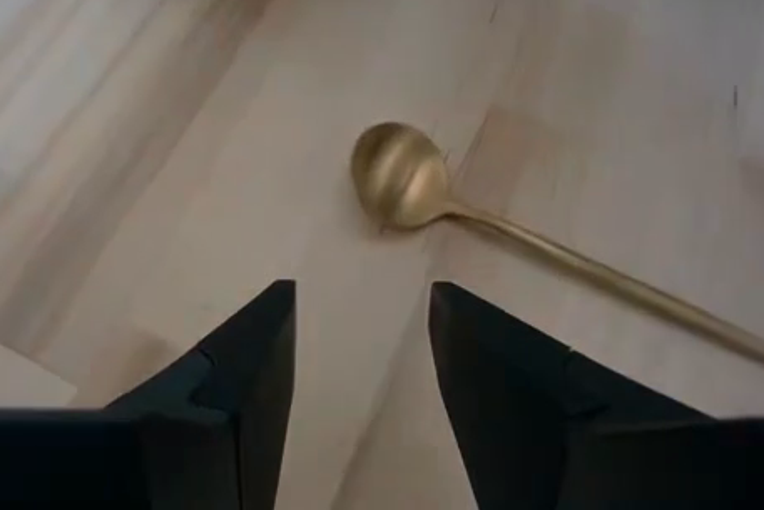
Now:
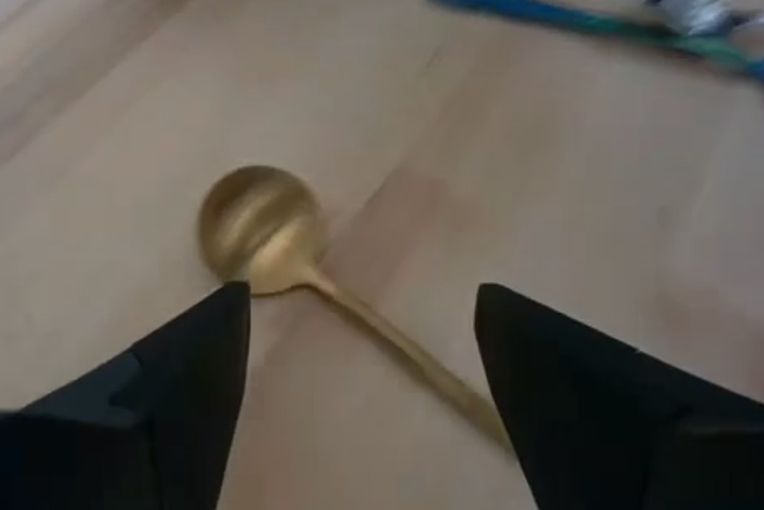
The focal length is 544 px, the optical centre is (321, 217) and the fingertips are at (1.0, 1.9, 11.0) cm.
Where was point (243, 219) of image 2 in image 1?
[387, 168]
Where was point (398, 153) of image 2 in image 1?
[488, 92]
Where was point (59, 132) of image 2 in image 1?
[197, 136]
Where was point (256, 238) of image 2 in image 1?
[402, 181]
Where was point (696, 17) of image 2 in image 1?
out of view
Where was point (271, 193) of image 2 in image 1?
[402, 143]
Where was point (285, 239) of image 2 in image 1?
[421, 179]
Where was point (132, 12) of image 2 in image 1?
[222, 27]
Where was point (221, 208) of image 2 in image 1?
[370, 160]
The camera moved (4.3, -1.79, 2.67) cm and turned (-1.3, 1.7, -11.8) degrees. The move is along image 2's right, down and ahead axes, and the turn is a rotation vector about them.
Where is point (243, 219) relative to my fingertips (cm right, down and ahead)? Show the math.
Match in image 1: (387, 168)
Lens distortion: small
Without the rotation = (387, 168) rotated by (1.3, -1.7, 11.8) degrees = (381, 169)
Shift in x = 381 - 243 = 138 px
Pixels from centre = 381 - 321 = 60 px
Depth = (focal length * move right - pixels from centre * move ahead) / shift = (544 * 4.3 - 60 * 2.67) / 138 = (2339.2 - 160.2) / 138 = 2179 / 138 = 15.8 cm
Right of the camera = (x - centre x) * depth / focal length = (243 - 321) * 15.8 / 544 = -2.3 cm
Down from the camera = (y - centre y) * depth / focal length = (219 - 217) * 15.8 / 544 = 0.1 cm
From the fingertips = (right, down, depth) - fingertips = (-2.3, 0.1, 15.8) - (1.0, 1.9, 11.0) = (-3.3, -1.8, 4.8) cm
Would closing now pinch that exact spot? no
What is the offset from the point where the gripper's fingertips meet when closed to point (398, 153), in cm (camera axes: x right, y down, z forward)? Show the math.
Match in image 1: (488, 92)
Lens distortion: small
Without the rotation = (488, 92) rotated by (1.3, -1.7, 11.8) degrees = (494, 115)
Shift in x = 494 - 398 = 96 px
Pixels from centre = 494 - 321 = 173 px
Depth = (focal length * move right - pixels from centre * move ahead) / shift = (544 * 4.3 - 173 * 2.67) / 96 = (2339.2 - 461.91) / 96 = 1877.29 / 96 = 19.6 cm
Right of the camera = (x - centre x) * depth / focal length = (398 - 321) * 19.6 / 544 = 2.8 cm
Down from the camera = (y - centre y) * depth / focal length = (153 - 217) * 19.6 / 544 = -2.3 cm
From the fingertips = (right, down, depth) - fingertips = (2.8, -2.3, 19.6) - (1.0, 1.9, 11.0) = (1.8, -4.2, 8.6) cm
Would closing now pinch that exact spot? no
